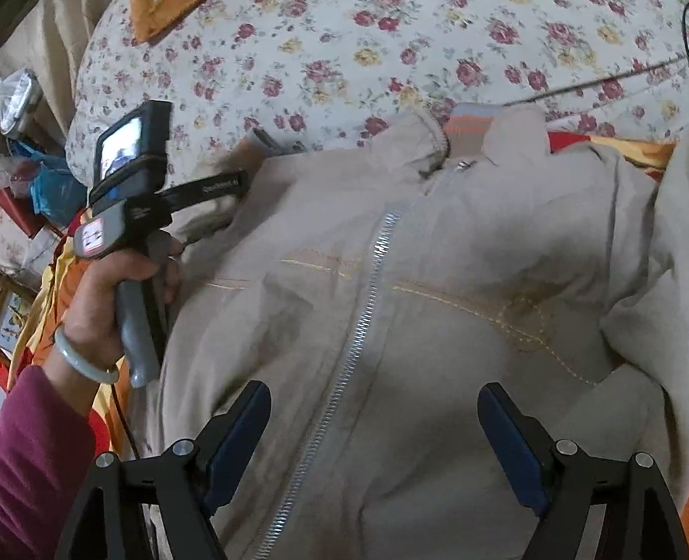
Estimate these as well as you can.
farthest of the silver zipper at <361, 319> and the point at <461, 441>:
silver zipper at <361, 319>
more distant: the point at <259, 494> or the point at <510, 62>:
point at <510, 62>
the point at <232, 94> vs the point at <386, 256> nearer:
point at <386, 256>
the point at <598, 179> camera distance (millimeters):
143
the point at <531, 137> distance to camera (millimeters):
173
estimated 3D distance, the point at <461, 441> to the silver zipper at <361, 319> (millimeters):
84
